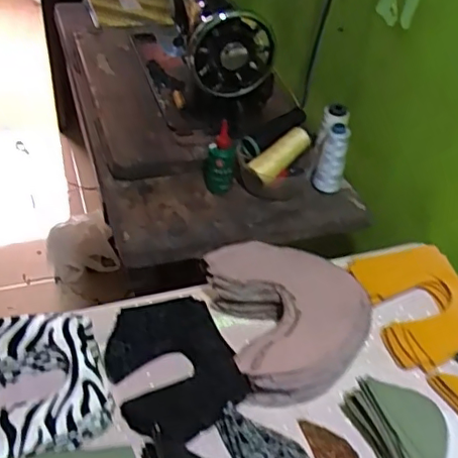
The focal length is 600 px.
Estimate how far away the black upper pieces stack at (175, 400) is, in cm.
67.1
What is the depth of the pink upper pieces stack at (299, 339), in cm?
71.1
